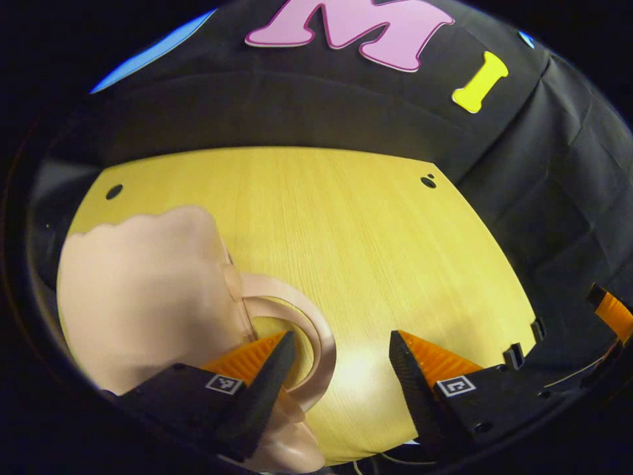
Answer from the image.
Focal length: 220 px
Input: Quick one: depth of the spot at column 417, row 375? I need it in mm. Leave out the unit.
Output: 77
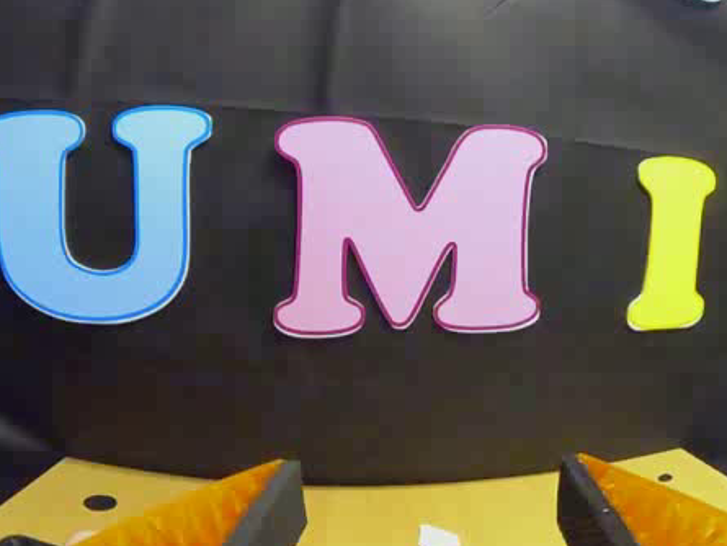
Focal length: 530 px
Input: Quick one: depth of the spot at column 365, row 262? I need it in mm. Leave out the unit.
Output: 693
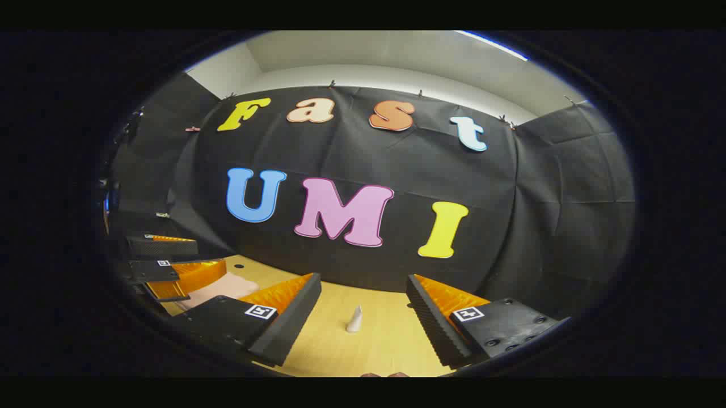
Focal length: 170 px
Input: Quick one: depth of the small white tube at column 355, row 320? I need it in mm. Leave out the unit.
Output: 424
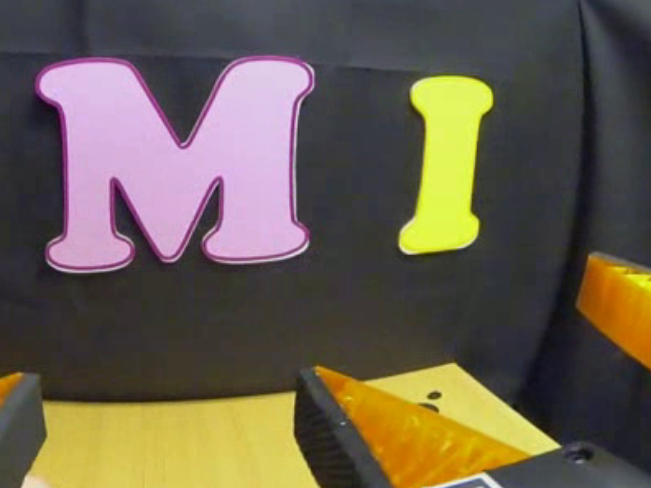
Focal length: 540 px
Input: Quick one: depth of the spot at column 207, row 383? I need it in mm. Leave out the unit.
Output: 803
